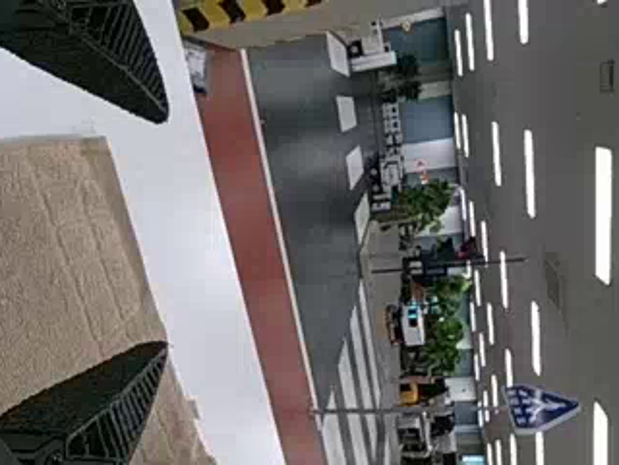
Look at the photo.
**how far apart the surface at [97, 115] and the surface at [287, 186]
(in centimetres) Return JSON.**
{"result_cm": 328}

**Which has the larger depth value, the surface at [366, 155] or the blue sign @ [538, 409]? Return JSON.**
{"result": "surface at [366, 155]"}

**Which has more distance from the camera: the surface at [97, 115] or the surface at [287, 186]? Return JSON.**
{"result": "surface at [287, 186]"}

